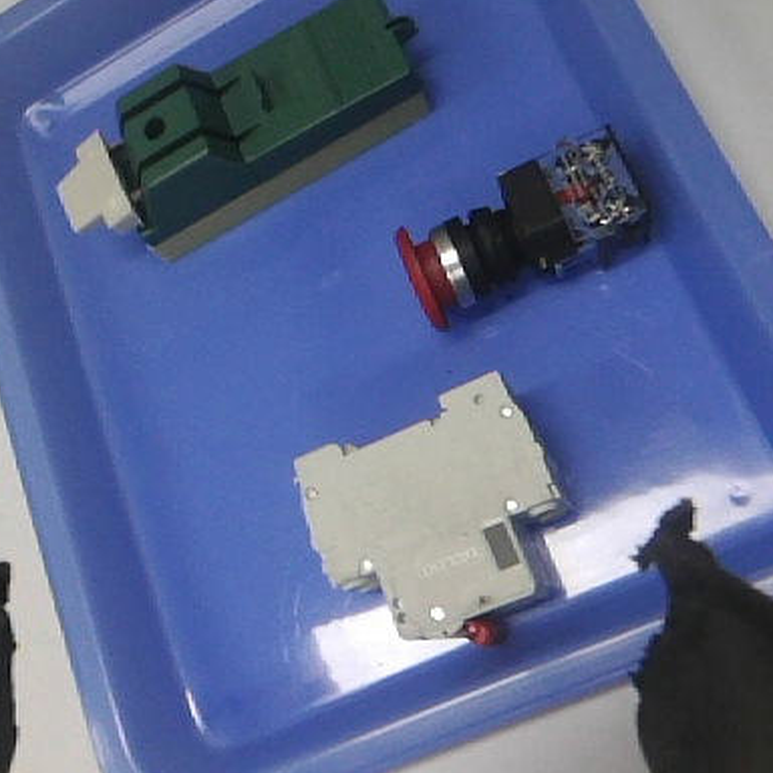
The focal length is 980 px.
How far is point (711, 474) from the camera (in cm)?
30.6
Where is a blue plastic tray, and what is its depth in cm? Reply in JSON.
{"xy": [248, 687], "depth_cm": 34.5}
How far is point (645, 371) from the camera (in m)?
0.319
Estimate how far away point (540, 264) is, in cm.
31.8
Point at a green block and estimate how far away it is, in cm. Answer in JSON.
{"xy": [226, 139], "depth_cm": 35.2}
